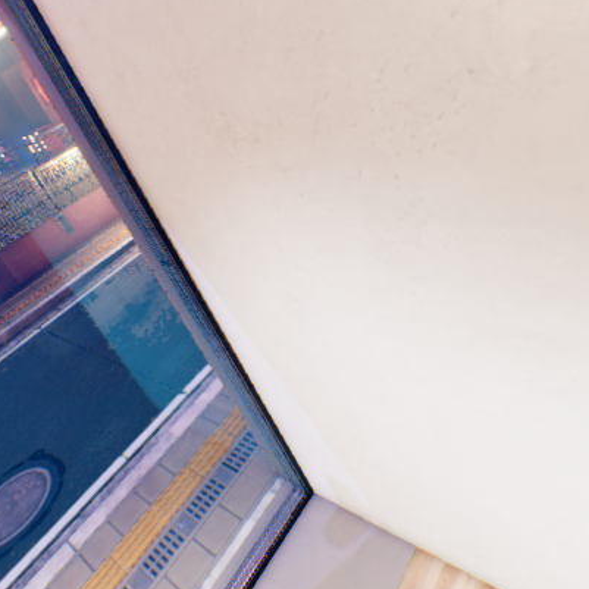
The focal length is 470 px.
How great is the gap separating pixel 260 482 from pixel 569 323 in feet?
11.7

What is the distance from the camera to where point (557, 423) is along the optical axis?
1899mm

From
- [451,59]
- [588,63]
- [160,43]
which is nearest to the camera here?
[588,63]

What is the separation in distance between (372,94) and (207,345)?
8.19 ft

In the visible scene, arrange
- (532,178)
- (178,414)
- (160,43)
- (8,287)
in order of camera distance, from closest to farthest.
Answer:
(532,178) < (160,43) < (178,414) < (8,287)

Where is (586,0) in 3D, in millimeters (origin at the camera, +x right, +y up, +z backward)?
(624, 632, -995)

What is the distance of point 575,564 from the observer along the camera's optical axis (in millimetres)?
2476

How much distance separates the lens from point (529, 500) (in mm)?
2348

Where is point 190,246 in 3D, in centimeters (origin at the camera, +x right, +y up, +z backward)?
(-62, 29, -273)

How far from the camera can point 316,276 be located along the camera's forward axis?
2197 millimetres

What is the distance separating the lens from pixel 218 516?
4.35 m

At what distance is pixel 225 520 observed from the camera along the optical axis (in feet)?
14.1

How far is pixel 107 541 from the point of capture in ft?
15.0

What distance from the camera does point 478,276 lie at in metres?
1.65

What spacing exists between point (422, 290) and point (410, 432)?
107 cm

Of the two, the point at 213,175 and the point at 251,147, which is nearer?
the point at 251,147

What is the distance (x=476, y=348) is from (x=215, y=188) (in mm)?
1349

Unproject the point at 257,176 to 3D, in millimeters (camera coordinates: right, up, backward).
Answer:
(-162, 510, -1983)

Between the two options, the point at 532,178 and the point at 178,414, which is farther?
the point at 178,414

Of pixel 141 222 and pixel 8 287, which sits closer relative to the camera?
pixel 141 222

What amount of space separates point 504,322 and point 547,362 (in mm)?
202

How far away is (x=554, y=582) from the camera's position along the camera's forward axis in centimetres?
271

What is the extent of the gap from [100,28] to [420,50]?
147 centimetres
